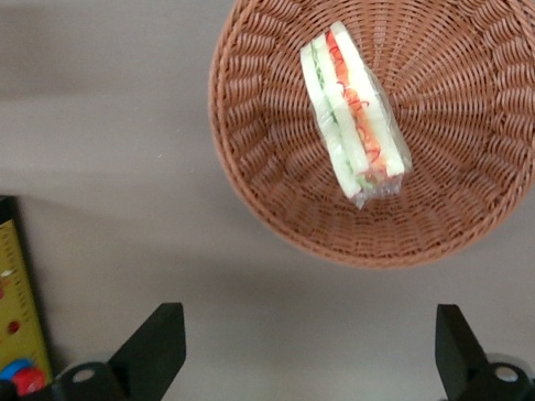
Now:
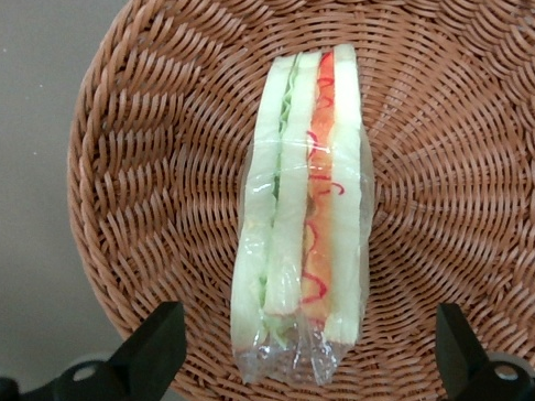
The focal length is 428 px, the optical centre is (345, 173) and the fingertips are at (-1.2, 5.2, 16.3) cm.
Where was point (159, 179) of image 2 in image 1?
[267, 151]
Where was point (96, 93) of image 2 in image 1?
[218, 115]
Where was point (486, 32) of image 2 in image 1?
out of view
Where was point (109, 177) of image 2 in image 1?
[243, 159]
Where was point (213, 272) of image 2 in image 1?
[322, 192]
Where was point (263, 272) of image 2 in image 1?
[346, 159]
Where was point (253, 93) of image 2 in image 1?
[297, 75]
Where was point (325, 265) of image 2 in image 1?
[374, 142]
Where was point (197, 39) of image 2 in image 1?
[253, 60]
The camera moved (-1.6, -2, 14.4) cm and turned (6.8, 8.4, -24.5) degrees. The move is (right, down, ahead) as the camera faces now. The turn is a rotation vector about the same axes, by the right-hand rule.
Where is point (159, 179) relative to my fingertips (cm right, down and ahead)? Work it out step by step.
In image 1: (267, 151)
Lens distortion: small
With the camera's turn undone = (267, 151) rotated by (-6.8, -8.4, 24.5) degrees = (208, 156)
Disparity in x = 208 - 159 = 49 px
Pixels from centre = 208 - 345 = -137 px
Depth = (focal length * move right - pixels from centre * move ahead) / disparity = (428 * (-1.6) - (-137) * 14.4) / 49 = (-684.8 - (-1972.8)) / 49 = 1288 / 49 = 26.3 cm
Right of the camera = (x - centre x) * depth / focal length = (159 - 345) * 26.3 / 428 = -11.4 cm
Down from the camera = (y - centre y) * depth / focal length = (179 - 173) * 26.3 / 428 = 0.4 cm
Offset = (right, down, depth) - fingertips = (-11.4, 0.4, 26.3) - (-1.2, 5.2, 16.3) = (-10.2, -4.8, 10.0) cm
Between the fingers? no
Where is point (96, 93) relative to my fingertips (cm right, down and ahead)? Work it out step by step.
In image 1: (218, 115)
Lens distortion: small
With the camera's turn undone = (218, 115) rotated by (-6.8, -8.4, 24.5) degrees = (178, 101)
Disparity in x = 178 - 96 = 82 px
Pixels from centre = 178 - 345 = -167 px
Depth = (focal length * move right - pixels from centre * move ahead) / disparity = (428 * (-1.6) - (-167) * 14.4) / 82 = (-684.8 - (-2404.8)) / 82 = 1720 / 82 = 21.0 cm
Right of the camera = (x - centre x) * depth / focal length = (96 - 345) * 21.0 / 428 = -12.2 cm
Down from the camera = (y - centre y) * depth / focal length = (93 - 173) * 21.0 / 428 = -3.9 cm
Offset = (right, down, depth) - fingertips = (-12.2, -3.9, 21.0) - (-1.2, 5.2, 16.3) = (-11.0, -9.1, 4.7) cm
Between the fingers? no
